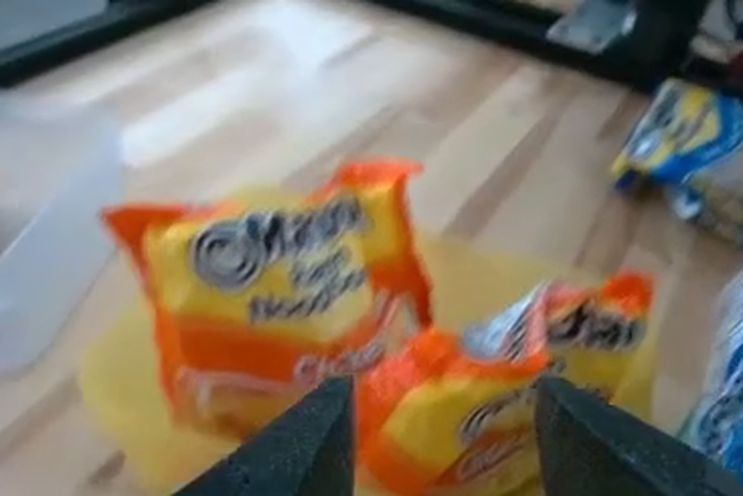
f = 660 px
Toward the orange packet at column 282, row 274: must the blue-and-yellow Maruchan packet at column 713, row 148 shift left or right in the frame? Left
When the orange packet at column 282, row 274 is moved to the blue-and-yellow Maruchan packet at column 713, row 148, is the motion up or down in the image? Up
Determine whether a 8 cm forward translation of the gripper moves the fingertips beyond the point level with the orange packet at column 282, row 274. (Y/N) N
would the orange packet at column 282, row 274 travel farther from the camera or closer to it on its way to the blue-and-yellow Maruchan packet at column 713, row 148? Farther
